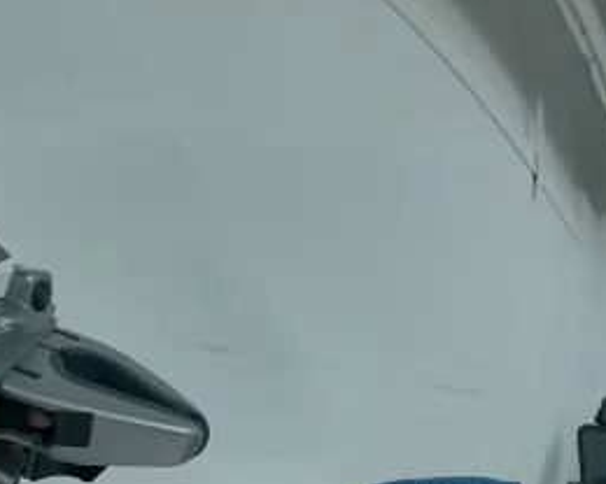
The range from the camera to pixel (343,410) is 73.2 centimeters.
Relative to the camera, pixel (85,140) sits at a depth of 57.1 centimeters.
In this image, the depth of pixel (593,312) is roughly 203.6 centimeters.
